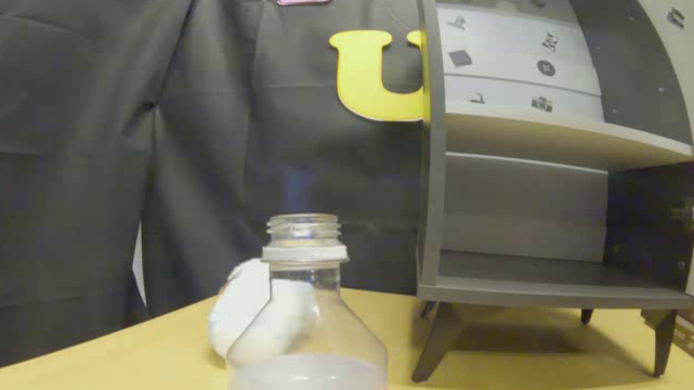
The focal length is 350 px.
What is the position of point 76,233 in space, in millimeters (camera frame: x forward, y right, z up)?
(671, -675, -84)

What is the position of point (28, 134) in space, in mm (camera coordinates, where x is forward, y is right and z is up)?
(546, -731, 202)

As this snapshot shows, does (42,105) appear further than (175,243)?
No

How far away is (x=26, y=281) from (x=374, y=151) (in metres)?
0.919

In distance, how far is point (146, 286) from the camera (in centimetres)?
92.1

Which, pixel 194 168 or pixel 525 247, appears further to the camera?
pixel 194 168

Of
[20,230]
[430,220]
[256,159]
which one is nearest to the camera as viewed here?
[430,220]

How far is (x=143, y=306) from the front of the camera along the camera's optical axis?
85.7cm

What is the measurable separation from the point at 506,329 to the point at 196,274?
2.690ft

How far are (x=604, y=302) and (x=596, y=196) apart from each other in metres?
0.360

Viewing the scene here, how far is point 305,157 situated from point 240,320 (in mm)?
569

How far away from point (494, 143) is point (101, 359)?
0.649m

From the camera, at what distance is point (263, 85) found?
3.001ft

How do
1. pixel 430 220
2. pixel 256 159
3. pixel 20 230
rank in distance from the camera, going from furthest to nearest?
pixel 256 159 > pixel 20 230 > pixel 430 220

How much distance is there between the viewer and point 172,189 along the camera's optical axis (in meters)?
0.915

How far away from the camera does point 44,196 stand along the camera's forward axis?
1.947 ft

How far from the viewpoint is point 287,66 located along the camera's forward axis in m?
0.919

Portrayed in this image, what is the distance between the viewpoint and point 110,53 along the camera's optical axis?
29.80 inches

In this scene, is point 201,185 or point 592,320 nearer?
point 592,320

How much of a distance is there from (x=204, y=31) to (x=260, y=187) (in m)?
0.667

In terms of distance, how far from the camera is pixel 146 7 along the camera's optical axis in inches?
33.58

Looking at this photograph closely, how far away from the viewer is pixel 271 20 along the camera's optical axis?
0.971m

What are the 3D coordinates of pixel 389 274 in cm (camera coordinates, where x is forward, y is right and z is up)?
(80.4, 10.4, -21.4)
